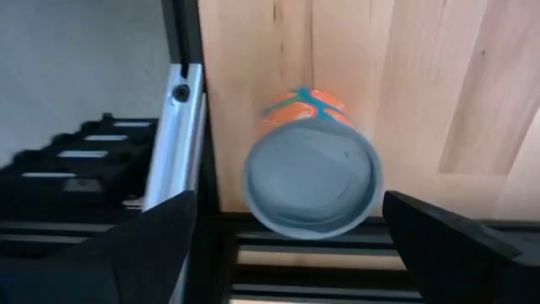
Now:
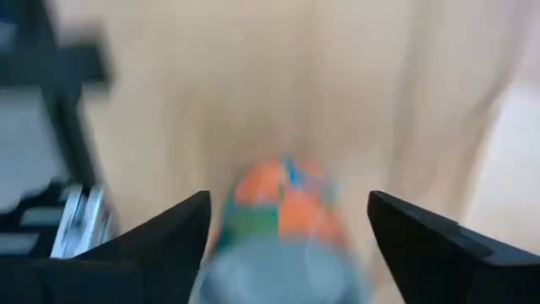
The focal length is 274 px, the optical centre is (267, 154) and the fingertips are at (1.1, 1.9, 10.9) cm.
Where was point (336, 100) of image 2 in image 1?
out of view
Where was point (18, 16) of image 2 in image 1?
out of view
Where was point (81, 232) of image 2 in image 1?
[185, 100]
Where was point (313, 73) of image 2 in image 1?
out of view
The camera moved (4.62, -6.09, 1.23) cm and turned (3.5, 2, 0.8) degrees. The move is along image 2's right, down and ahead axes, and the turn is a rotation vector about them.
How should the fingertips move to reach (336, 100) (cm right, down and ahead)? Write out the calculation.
Same point in image 1: out of view, so can't triangulate
Depth ≈ 12.4 cm
Right of the camera = (x - centre x) · depth / focal length = (336 - 267) · 12.4 / 274 = 3.1 cm
Down from the camera = (y - centre y) · depth / focal length = (100 - 154) · 12.4 / 274 = -2.4 cm
From the fingertips = (right, down, depth) - fingertips = (3.1, -2.4, 12.4) - (1.1, 1.9, 10.9) = (2.0, -4.3, 1.5) cm
Would the fingertips close on that exact spot? no
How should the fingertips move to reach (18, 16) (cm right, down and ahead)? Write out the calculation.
Same point in image 1: out of view, so can't triangulate
Depth ≈ 11.0 cm
Right of the camera = (x - centre x) · depth / focal length = (18 - 267) · 11.0 / 274 = -10.0 cm
Down from the camera = (y - centre y) · depth / focal length = (16 - 154) · 11.0 / 274 = -5.5 cm
From the fingertips = (right, down, depth) - fingertips = (-10.0, -5.5, 11.0) - (1.1, 1.9, 10.9) = (-11.1, -7.4, 0.1) cm
Would the fingertips close on that exact spot? no
